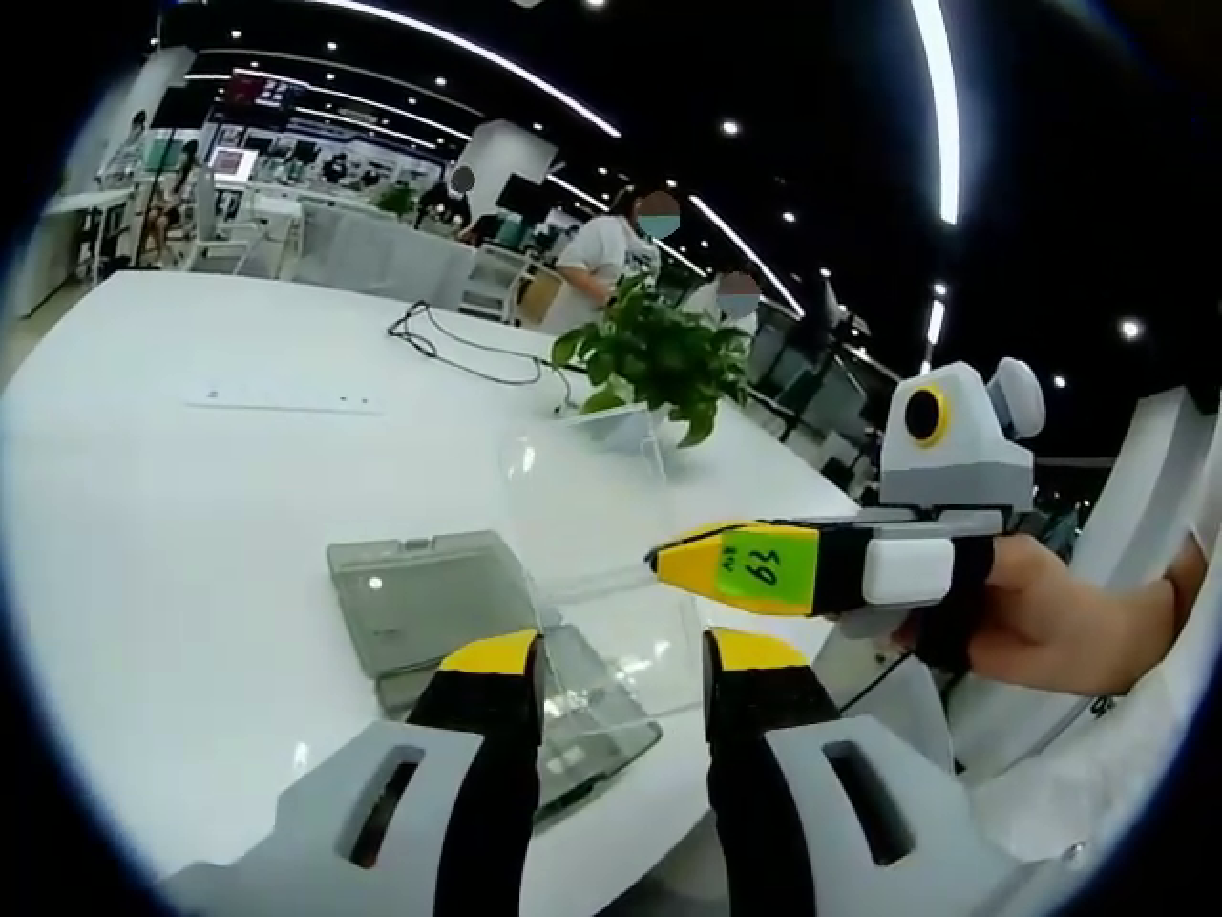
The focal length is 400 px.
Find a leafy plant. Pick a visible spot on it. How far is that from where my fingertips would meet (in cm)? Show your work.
Where the fingertips would meet: pixel (631, 645), depth ~ 11.6 cm
Leafy plant: pixel (655, 354), depth ~ 64.8 cm
Ahead = object depth - fingertip depth = 64.8 - 11.6 = 53.2 cm
Right of the fingertips ~ 5.6 cm
Down from the fingertips ~ -22.7 cm
Distance = sqrt(ahead**2 + right**2 + down**2) = sqrt(53.2**2 + 5.6**2 + (-22.7)**2) = 58.1 cm
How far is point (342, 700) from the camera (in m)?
0.18
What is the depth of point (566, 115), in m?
3.64
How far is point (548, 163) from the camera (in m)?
4.42
